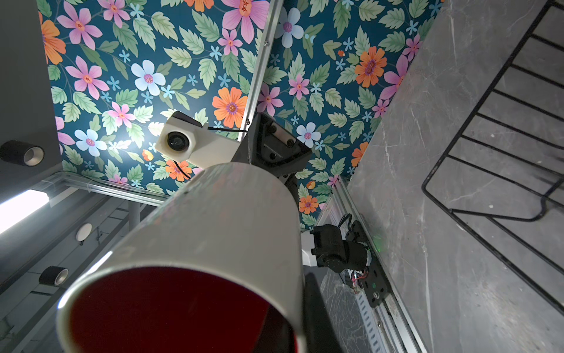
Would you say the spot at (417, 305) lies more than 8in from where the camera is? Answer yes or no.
yes

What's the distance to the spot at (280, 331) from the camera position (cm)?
Roughly 6.2cm.

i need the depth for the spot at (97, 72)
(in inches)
The depth is 22.2in.

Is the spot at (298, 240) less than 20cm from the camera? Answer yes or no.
yes

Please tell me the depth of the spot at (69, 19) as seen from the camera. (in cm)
50.7cm from the camera.

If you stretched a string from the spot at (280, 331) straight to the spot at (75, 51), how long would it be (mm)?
Around 839mm, point to point.

